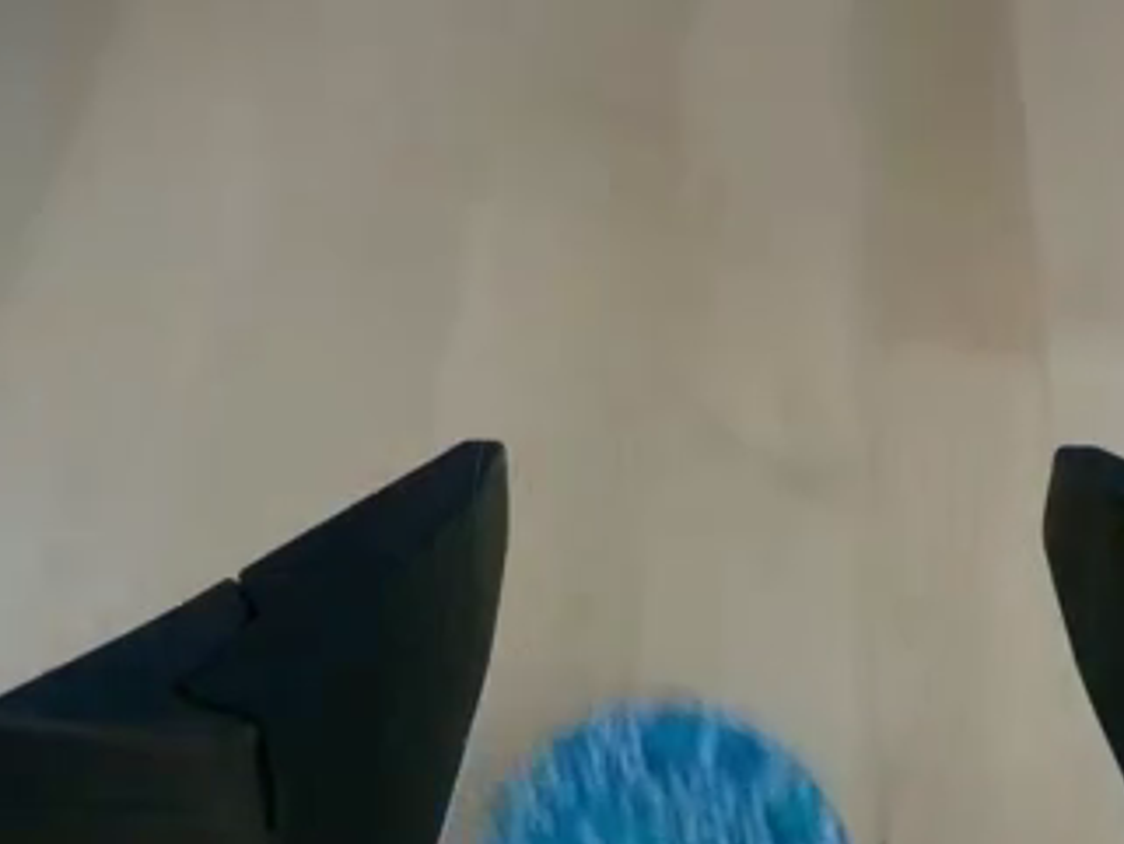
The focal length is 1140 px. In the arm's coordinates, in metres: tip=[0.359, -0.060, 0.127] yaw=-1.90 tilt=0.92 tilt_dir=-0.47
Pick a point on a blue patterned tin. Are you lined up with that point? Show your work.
Blue patterned tin: pixel (660, 810)
Going straight down, the gripper lands at: (632, 708)
Gap right in the picture ≈ 0.005 m
Gap up in the picture ≈ -0.016 m
Picture right, in the arm's axes = (cos(yaw), sin(yaw)) = (cos(-1.90), sin(-1.90)) = (-0.323, -0.946)
Picture up, in the arm's axes = (-sin(yaw), cos(yaw)) = (0.946, -0.323)
Move = gap right × picture right + gap up × picture up = 0.005 × (-0.323, -0.946) + (-0.016) × (0.946, -0.323) = (-0.017, 0.000) m
Goal = tip + move = (0.359, -0.060) + (-0.017, 0.000) = (0.342, -0.060) m
Distance to move = √((-0.017)² + 0.000²) = 0.017 m
Lined up (within 0.02 m)? 0.017 < 0.02, so yes
